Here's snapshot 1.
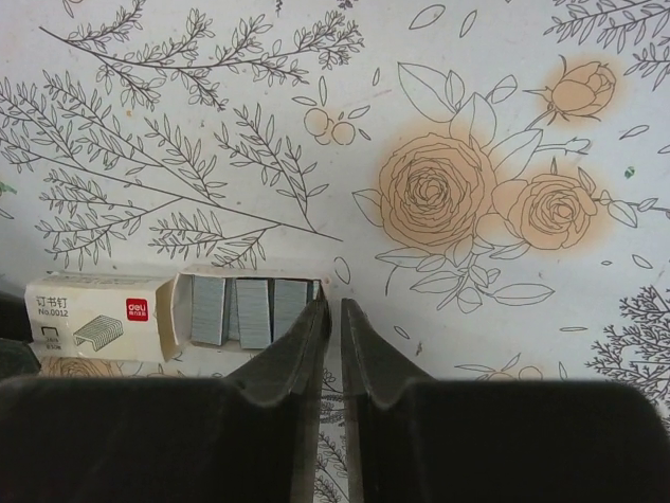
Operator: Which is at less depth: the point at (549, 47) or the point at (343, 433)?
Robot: the point at (549, 47)
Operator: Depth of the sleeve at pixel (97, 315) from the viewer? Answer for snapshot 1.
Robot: ~15.5 centimetres
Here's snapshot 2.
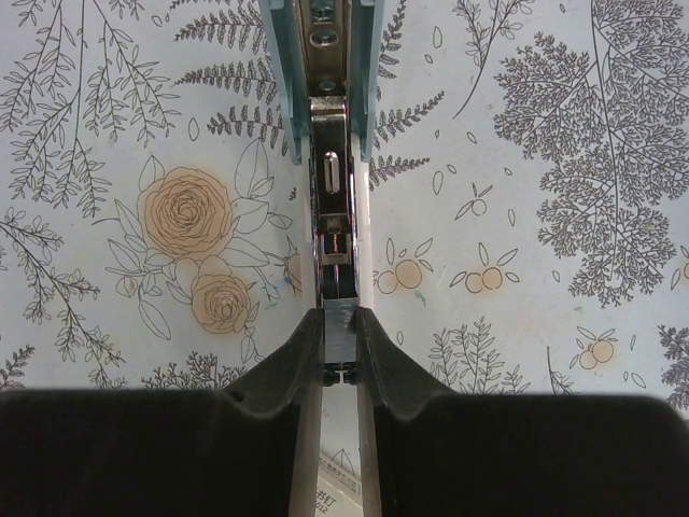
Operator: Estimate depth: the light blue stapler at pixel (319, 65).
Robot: ~12.4 centimetres
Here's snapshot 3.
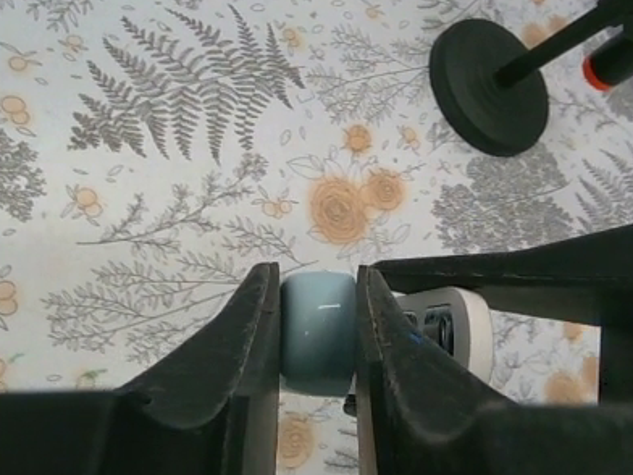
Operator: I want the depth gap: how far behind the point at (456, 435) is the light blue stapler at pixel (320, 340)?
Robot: ~8.6 centimetres
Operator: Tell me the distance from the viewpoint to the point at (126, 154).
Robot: ~34.6 centimetres
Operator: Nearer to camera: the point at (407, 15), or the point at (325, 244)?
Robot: the point at (325, 244)
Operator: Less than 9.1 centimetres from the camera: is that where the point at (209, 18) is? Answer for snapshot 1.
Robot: no
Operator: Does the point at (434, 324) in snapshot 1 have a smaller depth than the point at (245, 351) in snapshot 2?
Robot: yes
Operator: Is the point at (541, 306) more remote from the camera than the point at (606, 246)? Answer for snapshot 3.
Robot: yes
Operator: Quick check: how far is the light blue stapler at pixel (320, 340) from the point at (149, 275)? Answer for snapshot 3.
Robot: ~22.6 centimetres
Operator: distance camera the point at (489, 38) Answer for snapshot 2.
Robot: ~17.5 centimetres
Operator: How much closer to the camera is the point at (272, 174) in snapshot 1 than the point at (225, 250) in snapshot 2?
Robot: 2.8 centimetres
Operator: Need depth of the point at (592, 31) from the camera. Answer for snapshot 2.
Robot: ~17.5 centimetres
